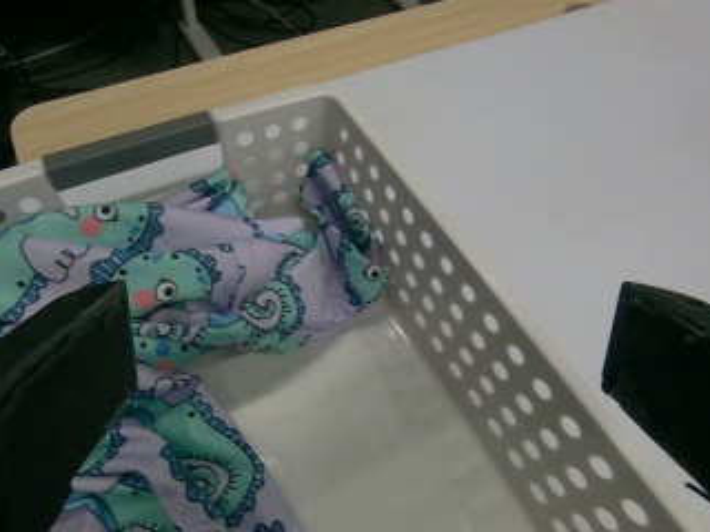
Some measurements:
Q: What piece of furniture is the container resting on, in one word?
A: Table
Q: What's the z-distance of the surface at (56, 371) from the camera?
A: 62 millimeters
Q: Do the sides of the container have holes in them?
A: Yes, its sides are covered in rows of holes.
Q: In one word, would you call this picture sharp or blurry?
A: Blurry
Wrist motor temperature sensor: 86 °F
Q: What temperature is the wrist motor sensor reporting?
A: The wrist motor sensor is reporting 86 °F.
